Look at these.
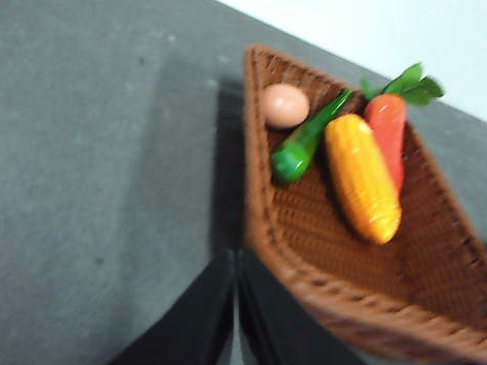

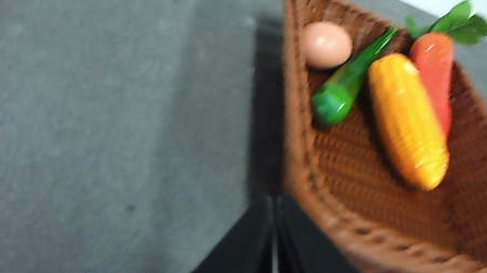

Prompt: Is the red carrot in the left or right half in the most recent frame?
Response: right

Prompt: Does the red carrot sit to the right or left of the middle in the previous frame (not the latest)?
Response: right

